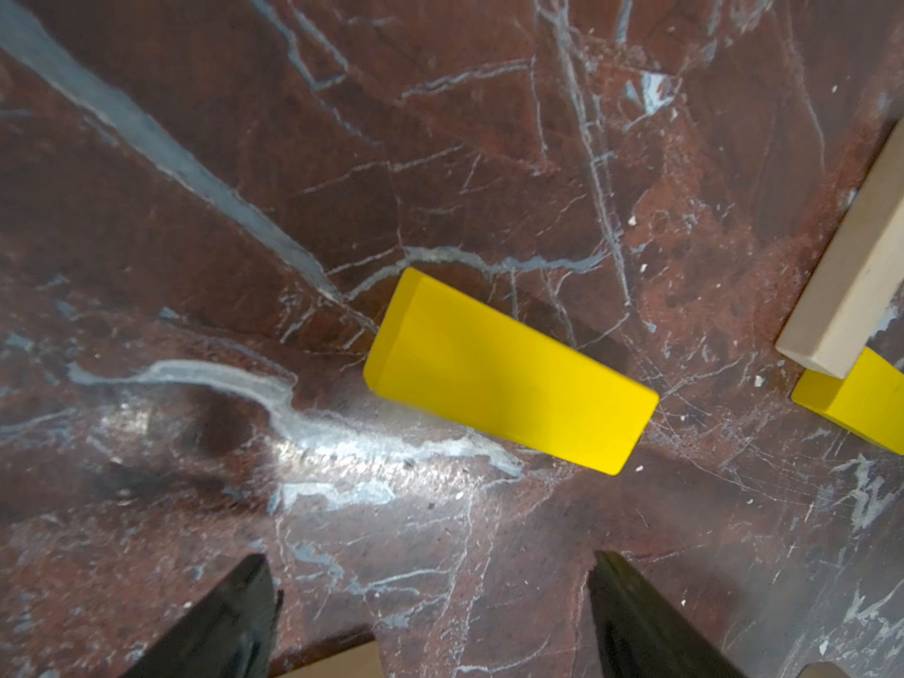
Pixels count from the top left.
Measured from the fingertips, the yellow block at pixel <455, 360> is 48 millimetres away.
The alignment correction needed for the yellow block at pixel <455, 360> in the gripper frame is 6 millimetres to the right and 42 millimetres up.
